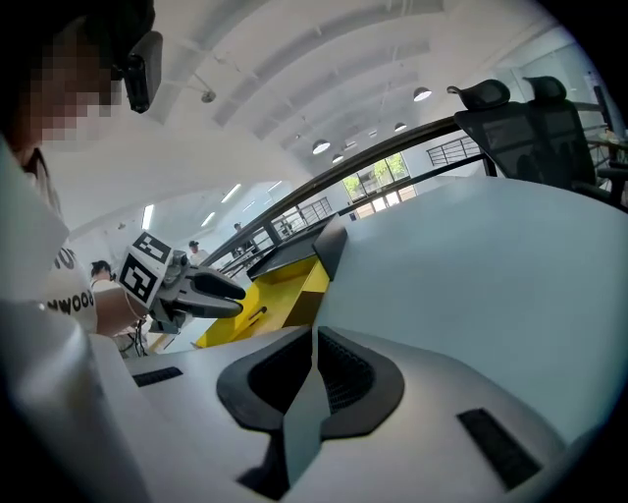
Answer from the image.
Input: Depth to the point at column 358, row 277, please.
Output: 0.23 metres
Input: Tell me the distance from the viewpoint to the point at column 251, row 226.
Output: 1.01 metres
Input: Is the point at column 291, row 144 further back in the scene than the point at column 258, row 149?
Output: yes
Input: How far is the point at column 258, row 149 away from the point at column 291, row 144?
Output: 1.60 metres
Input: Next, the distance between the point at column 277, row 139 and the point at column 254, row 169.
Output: 1.63 metres
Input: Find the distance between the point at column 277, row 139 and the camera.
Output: 4.12 metres
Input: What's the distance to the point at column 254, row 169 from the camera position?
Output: 3.51 metres
